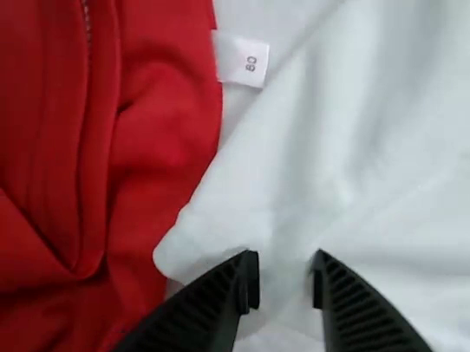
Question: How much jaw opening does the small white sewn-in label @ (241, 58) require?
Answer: My estimate is 1.6 centimetres.

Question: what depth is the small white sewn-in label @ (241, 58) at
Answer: Depth: 12.5 centimetres.

